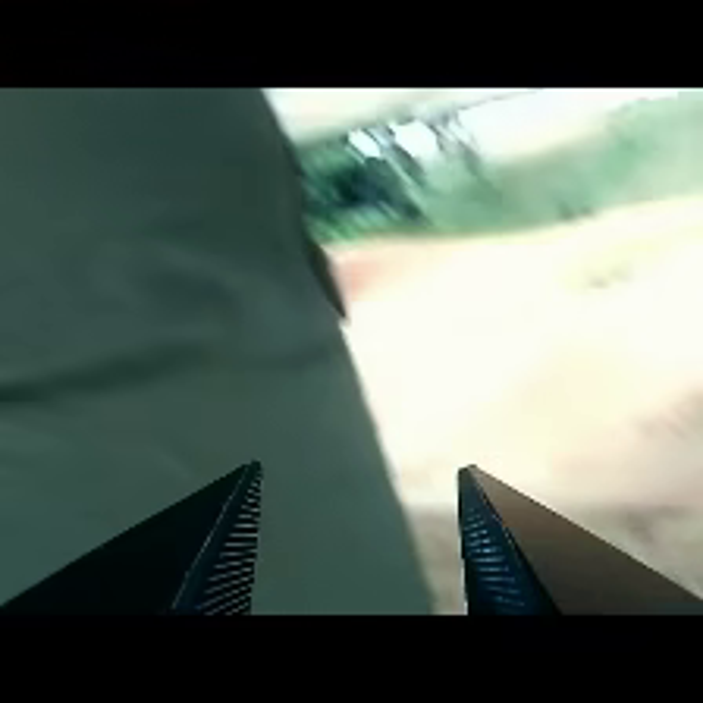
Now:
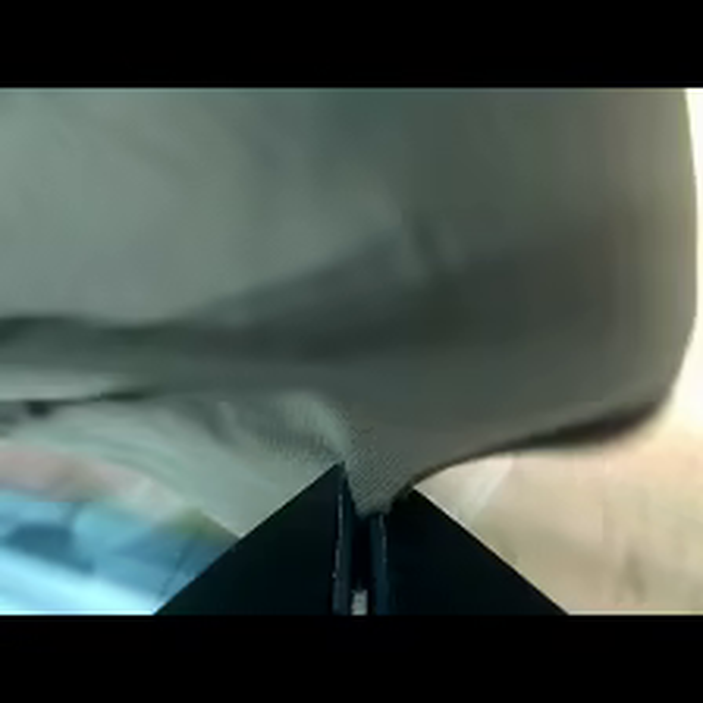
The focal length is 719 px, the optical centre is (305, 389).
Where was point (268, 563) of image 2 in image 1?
on the gripper
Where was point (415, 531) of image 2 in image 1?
on the gripper
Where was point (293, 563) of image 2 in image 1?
on the gripper
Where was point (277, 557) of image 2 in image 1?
on the gripper
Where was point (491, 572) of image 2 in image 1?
on the gripper
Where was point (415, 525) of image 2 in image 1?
on the gripper
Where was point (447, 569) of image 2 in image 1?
on the gripper
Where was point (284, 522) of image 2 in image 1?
on the gripper
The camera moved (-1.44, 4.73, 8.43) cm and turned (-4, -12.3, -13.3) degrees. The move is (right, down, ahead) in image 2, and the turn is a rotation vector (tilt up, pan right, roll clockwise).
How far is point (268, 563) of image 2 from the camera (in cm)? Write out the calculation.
In image 1: it moves with the camera, so can't triangulate
Depth by eye ≈ 11.6 cm
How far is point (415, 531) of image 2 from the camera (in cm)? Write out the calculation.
In image 1: it moves with the camera, so can't triangulate
Depth by eye ≈ 13.0 cm
